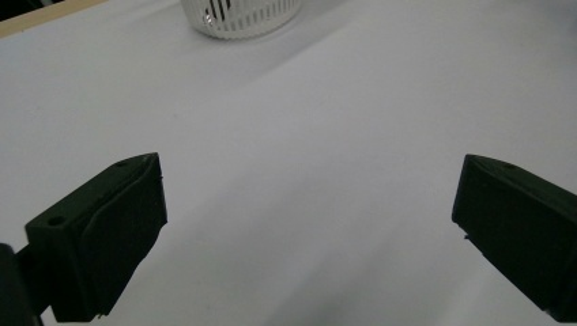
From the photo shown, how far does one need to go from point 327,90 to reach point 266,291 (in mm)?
157

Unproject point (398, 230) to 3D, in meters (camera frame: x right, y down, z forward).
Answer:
(0.061, 0.037, 0.164)

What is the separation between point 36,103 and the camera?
0.233 metres

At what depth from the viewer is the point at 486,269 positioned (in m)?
0.150

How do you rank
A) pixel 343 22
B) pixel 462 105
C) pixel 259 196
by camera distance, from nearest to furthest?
pixel 259 196 → pixel 462 105 → pixel 343 22

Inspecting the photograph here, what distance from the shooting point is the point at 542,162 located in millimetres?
189

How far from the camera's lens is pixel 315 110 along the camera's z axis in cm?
22.2

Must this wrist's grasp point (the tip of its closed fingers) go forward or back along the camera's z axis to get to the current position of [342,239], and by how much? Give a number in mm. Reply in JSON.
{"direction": "forward", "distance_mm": 49}

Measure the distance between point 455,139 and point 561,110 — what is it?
9.1cm

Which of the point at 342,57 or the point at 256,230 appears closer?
the point at 256,230

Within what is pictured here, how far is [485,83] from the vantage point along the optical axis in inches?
9.35

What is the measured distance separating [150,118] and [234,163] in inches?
3.18

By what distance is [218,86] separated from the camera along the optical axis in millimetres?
241

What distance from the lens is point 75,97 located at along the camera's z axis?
0.237 meters

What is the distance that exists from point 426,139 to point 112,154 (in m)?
0.215

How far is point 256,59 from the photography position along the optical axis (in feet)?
0.863

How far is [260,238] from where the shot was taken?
6.38 inches

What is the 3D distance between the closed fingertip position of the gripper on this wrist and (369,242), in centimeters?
7.2

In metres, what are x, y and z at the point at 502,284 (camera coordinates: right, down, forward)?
(0.106, 0.060, 0.145)

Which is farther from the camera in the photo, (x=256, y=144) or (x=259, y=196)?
(x=256, y=144)

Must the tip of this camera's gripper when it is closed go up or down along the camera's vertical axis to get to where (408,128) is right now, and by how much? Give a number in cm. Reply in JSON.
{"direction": "up", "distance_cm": 2.7}

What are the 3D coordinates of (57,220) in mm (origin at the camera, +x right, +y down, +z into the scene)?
(-47, 12, 59)

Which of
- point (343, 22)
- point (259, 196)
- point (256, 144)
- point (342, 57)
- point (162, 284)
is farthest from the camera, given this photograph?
point (343, 22)

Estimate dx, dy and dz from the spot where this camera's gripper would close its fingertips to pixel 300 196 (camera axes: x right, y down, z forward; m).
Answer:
(-0.003, 0.018, 0.066)

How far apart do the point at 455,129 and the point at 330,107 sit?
90 millimetres

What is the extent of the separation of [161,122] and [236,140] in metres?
0.061

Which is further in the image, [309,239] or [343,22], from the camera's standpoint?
[343,22]
